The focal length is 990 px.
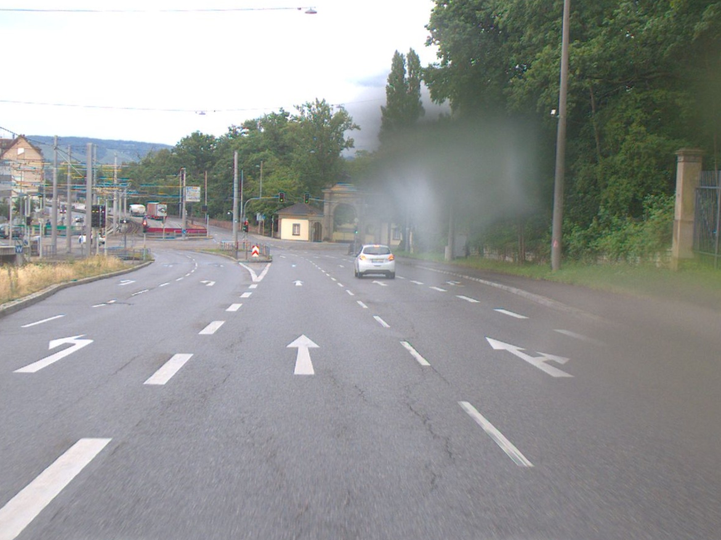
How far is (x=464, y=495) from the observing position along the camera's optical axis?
639 centimetres

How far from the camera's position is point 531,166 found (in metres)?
51.5

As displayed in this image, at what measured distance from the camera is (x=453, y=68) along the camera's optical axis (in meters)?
57.6

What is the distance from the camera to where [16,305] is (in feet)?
76.3

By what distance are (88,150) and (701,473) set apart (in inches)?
2209

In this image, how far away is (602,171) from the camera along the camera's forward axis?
144 ft

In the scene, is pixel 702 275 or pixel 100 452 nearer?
pixel 100 452

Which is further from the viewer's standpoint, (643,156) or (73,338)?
(643,156)

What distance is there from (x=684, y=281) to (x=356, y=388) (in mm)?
18223

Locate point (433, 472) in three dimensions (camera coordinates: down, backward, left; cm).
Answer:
(136, -702, -51)

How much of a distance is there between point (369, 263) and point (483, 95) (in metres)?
23.8

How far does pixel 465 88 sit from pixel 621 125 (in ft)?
52.2

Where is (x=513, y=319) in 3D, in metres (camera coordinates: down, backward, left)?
(1.03, -21.77, -3.32)

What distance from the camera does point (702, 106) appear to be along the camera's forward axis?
4387 centimetres

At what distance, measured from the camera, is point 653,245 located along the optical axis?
34329 millimetres

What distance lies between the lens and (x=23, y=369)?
1258 cm

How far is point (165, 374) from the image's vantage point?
39.1ft

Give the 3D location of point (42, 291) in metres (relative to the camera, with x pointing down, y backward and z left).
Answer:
(0.62, -30.05, 9.66)

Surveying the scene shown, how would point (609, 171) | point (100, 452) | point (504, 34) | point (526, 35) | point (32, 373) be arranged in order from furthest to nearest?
point (504, 34) → point (526, 35) → point (609, 171) → point (32, 373) → point (100, 452)

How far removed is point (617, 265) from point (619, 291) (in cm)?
896

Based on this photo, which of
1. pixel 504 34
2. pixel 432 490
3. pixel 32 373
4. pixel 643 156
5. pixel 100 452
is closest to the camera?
pixel 432 490

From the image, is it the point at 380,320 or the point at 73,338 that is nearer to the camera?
the point at 73,338

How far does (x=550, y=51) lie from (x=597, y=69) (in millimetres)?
3935
